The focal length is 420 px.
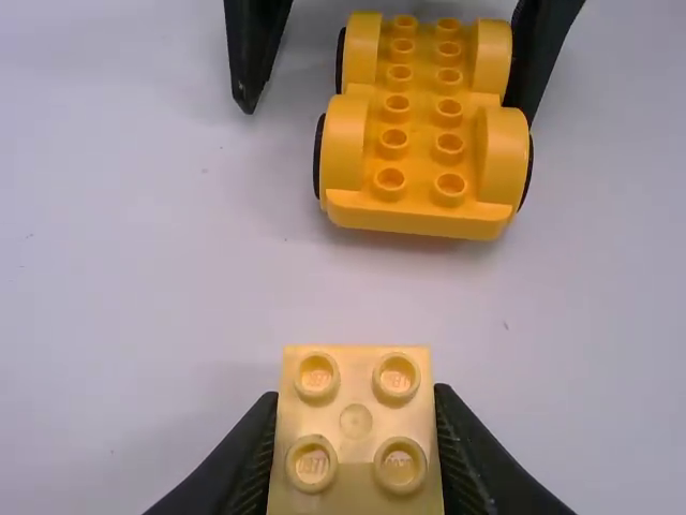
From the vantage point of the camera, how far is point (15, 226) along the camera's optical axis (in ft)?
0.43

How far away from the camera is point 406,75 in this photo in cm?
14.0

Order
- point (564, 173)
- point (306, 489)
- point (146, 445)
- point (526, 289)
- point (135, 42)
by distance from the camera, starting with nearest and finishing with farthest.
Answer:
point (306, 489), point (146, 445), point (526, 289), point (564, 173), point (135, 42)

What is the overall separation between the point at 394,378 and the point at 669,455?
0.07 metres

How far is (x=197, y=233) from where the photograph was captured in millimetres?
132

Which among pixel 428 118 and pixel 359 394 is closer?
pixel 359 394

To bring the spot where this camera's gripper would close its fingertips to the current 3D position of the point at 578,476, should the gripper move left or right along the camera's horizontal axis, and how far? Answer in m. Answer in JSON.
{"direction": "right", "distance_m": 0.052}

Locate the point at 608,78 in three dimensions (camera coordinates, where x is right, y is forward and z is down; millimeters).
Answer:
(108, 175, -77)

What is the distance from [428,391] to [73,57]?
0.20 meters

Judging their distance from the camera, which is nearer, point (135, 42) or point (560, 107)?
point (560, 107)

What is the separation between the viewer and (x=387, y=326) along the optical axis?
0.12 metres

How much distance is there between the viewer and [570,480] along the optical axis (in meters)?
0.10

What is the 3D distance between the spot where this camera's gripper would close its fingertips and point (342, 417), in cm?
1.3

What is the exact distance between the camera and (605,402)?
0.346 ft

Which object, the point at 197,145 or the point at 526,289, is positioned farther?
the point at 197,145

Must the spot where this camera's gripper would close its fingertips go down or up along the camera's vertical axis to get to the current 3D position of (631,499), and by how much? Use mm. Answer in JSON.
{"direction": "down", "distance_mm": 20}

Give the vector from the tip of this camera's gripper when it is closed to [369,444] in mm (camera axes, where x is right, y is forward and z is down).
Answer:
(3, -15, 1)

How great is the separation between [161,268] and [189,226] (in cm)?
1.6

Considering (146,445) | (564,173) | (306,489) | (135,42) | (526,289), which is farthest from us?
(135,42)

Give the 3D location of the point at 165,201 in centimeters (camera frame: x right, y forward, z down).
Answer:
(-6.2, 13.8, -2.0)

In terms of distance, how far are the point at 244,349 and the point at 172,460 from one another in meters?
0.03

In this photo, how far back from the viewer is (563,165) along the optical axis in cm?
14.9

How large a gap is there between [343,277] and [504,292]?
0.05 m

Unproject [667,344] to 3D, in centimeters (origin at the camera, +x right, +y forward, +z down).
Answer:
(8.6, 11.4, 2.3)

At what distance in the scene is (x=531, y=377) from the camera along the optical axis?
10.9 cm

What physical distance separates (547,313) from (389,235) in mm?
51

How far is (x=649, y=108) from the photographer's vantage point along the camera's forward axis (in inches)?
6.52
